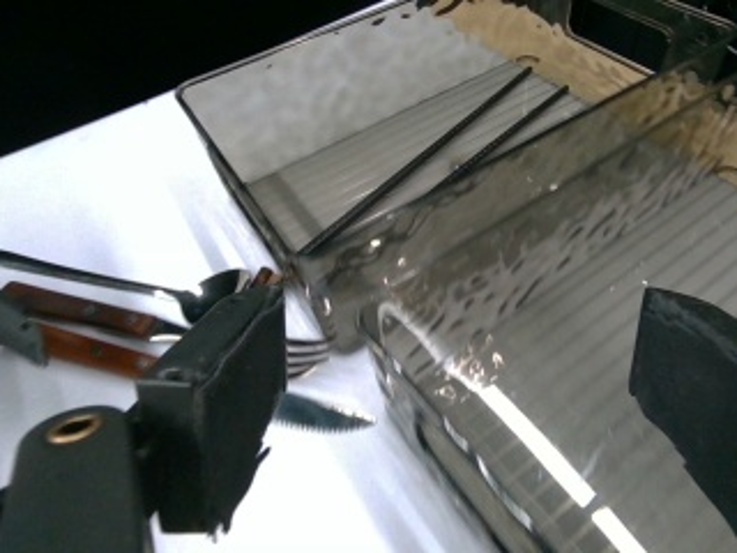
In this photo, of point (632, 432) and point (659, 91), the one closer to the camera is point (632, 432).
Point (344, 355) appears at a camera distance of 24.6 cm.
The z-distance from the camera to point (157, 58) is 45.4 cm.
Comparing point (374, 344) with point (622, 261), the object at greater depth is point (622, 261).
